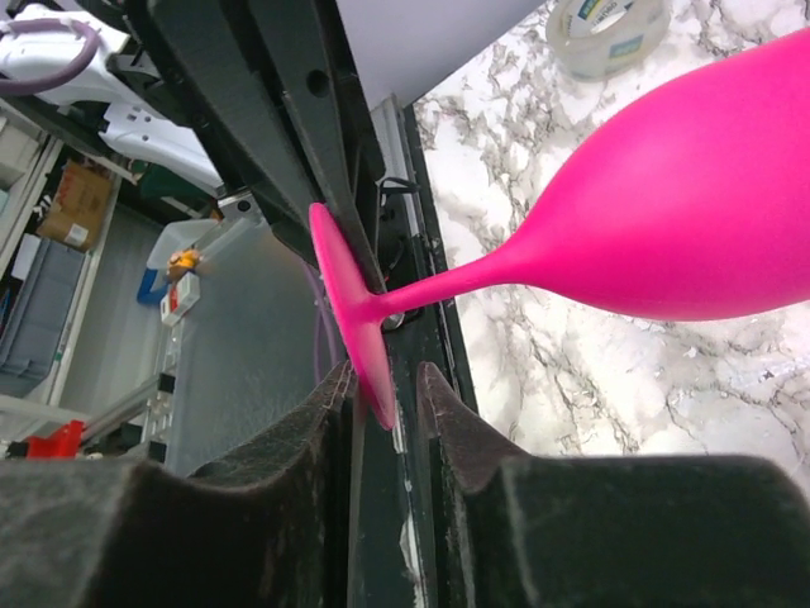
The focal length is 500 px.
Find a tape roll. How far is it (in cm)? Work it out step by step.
Position in the image: (595, 51)
Edge pixels: (548, 40), (660, 40)
Span in pixels = 660 - 548 = 112 px
Actual span: about 10.6 cm
Distance = focal length * actual span / span in pixels = 500 * 10.6 / 112 = 47.3 cm
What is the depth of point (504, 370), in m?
0.441
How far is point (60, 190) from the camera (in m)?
2.150
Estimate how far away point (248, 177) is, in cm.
19.8
